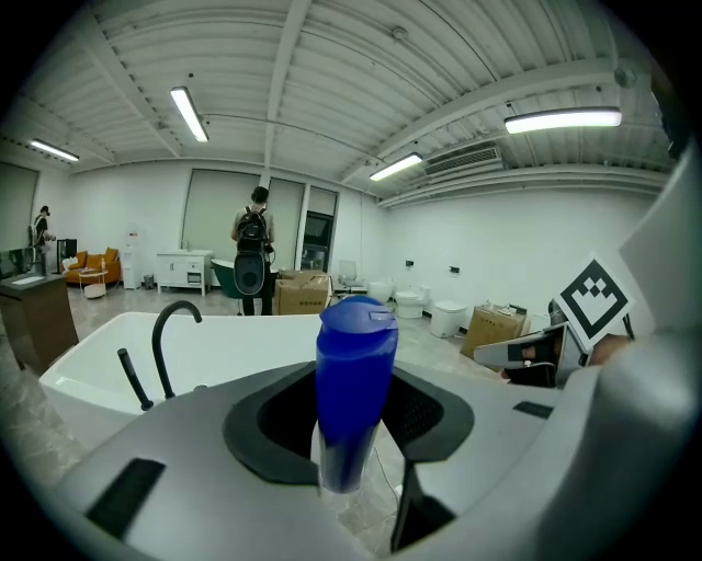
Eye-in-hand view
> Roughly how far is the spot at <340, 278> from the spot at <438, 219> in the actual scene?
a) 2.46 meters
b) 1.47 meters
a
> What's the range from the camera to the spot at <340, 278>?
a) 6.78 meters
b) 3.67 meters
b
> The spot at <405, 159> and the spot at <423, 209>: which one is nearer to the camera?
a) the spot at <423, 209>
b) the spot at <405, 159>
b
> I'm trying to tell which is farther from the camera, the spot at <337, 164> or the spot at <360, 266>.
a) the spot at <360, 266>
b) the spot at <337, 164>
a
